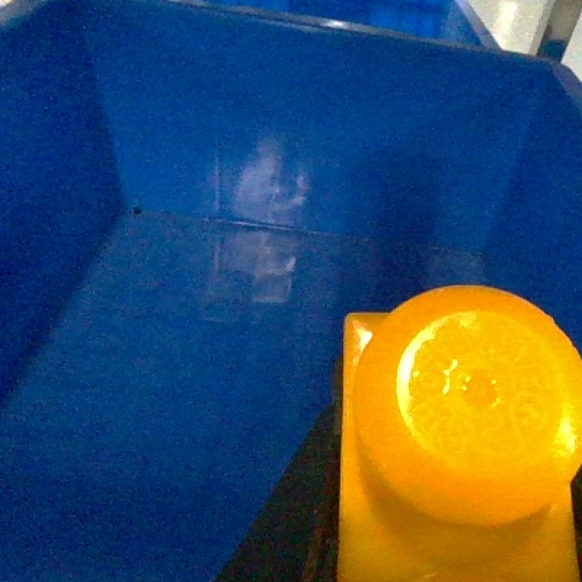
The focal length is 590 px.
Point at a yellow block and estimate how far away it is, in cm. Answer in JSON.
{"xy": [470, 409], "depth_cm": 6.6}
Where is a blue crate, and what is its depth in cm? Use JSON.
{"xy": [415, 8], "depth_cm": 78.7}
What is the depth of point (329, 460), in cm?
7.5
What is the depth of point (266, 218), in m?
0.49
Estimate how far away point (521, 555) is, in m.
0.07
